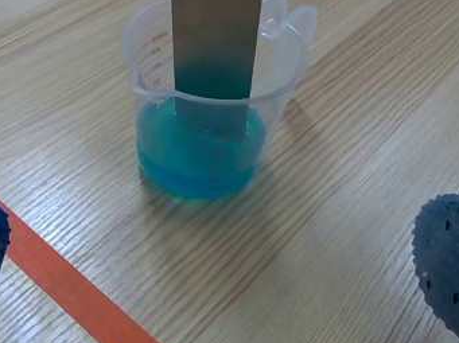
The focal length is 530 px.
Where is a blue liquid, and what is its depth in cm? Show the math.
Location: (197, 162)
Edge pixels: (137, 143), (259, 157)
Span in pixels = sqrt((259 - 137)^2 + (157 - 143)^2) = 123 px
Physical span: about 6.9 cm
Depth = focal length * physical span / span in pixels = 530 * 6.9 / 123 = 29.7 cm
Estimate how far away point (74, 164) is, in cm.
32.3
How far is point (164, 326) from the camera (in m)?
0.26
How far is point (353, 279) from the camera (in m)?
0.28
